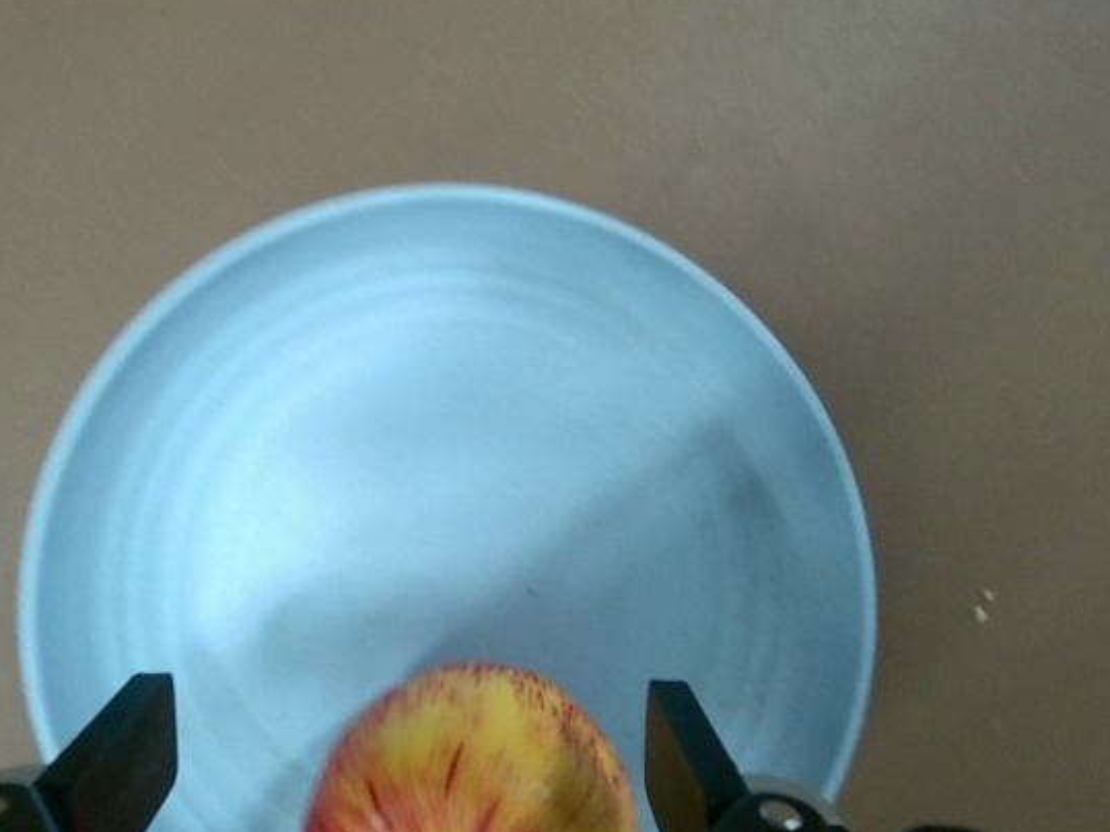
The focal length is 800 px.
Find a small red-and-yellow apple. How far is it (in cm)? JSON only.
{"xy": [472, 791], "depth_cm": 15.0}
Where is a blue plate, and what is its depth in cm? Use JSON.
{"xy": [431, 425], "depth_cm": 20.7}
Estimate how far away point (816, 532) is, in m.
0.194
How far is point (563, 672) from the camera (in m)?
0.207
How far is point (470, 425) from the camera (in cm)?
20.7
